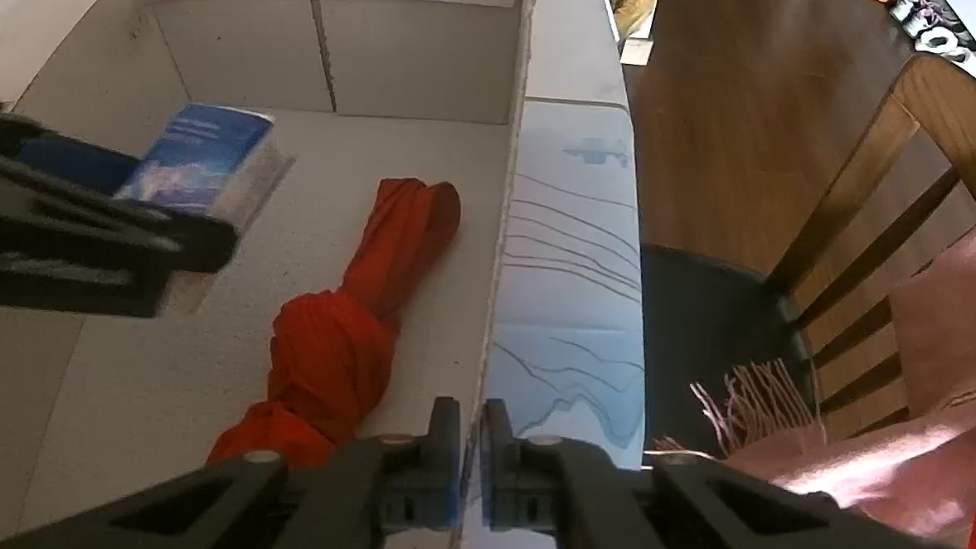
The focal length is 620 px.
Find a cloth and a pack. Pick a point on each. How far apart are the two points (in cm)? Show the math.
Cloth: pixel (352, 315), depth ≈ 22.4 cm
Pack: pixel (211, 157), depth ≈ 20.2 cm
Gap in the image plane ≈ 7.4 cm
Depth gap = 22.4 - 20.2 = 2.2 cm
Straight-line distance = sqrt(gap in the image plane^2 + depth gap^2) = sqrt(7.4^2 + 2.2^2) = 7.7 cm
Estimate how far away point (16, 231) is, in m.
0.093
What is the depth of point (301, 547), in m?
0.064
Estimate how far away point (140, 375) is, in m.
0.253
